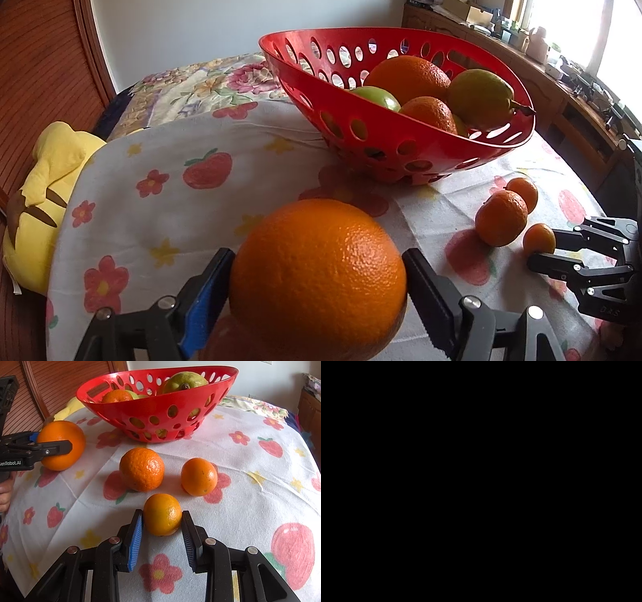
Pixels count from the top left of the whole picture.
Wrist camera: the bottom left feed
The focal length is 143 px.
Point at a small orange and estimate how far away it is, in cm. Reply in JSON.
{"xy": [162, 514], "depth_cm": 10.4}
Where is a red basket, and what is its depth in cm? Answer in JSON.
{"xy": [156, 416], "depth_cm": 13.2}
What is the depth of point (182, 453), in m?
0.185
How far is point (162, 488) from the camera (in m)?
0.154
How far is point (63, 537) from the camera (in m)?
0.123
